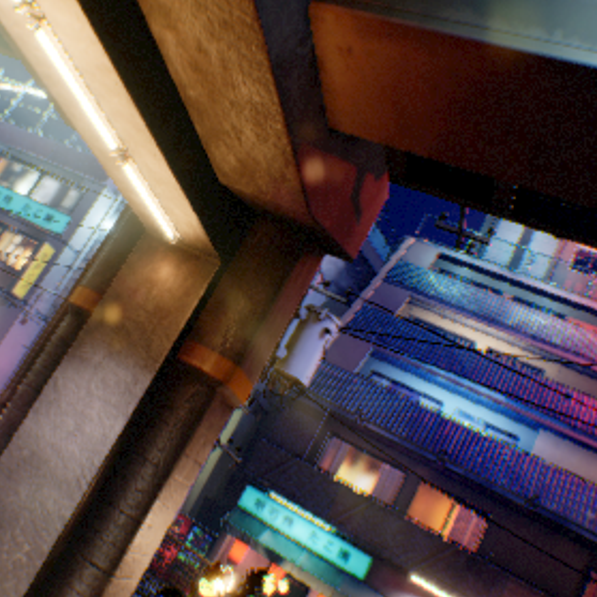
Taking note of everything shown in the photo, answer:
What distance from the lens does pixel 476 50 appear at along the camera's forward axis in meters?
6.39

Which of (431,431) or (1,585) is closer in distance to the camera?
(1,585)

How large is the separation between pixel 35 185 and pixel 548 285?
22.3m

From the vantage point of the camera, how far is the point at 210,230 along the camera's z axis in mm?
9981

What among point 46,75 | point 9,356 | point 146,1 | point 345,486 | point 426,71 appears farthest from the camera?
point 9,356

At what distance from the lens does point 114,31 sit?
6.37m

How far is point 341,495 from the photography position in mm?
21410

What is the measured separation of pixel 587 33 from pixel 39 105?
2485 inches

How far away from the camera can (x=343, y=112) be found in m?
8.22

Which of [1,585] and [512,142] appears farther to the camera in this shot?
[1,585]

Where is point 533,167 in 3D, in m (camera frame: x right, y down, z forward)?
(2.42, -1.41, 7.60)

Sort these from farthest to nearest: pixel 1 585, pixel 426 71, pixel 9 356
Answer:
1. pixel 9 356
2. pixel 1 585
3. pixel 426 71

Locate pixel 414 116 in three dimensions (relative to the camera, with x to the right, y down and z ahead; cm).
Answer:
(122, -203, 769)

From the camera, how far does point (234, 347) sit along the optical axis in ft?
34.8

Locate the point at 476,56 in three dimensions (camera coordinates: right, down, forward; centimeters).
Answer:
(158, -224, 646)

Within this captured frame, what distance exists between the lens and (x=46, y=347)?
11.1 m

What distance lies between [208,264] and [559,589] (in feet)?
52.2

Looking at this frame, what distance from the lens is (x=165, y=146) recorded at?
801 cm

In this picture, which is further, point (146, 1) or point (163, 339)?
point (163, 339)

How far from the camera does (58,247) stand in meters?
27.6

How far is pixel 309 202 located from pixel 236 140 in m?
1.33

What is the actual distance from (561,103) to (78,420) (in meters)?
7.60

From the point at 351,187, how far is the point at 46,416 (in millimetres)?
5795
